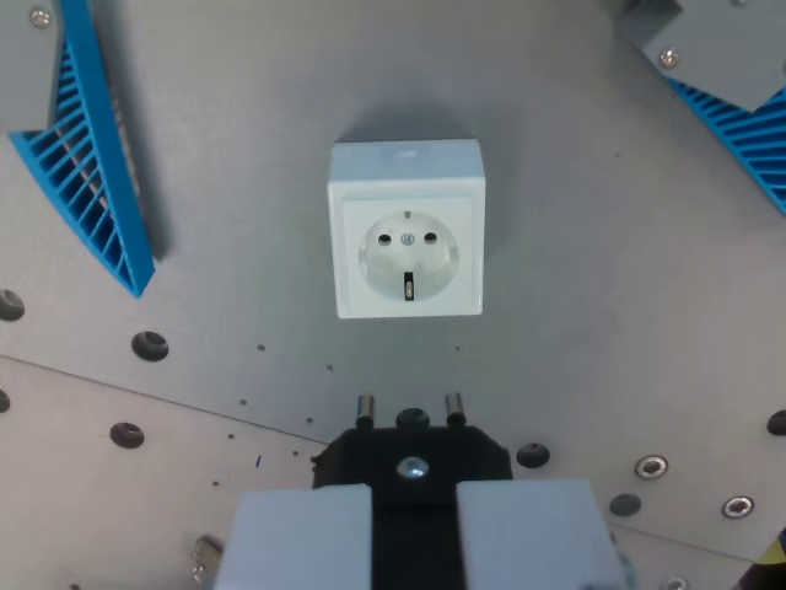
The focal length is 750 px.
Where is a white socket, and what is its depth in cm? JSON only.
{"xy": [408, 199], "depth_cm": 28.5}
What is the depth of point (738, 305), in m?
0.36
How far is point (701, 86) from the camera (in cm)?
27.6
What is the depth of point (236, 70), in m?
0.31
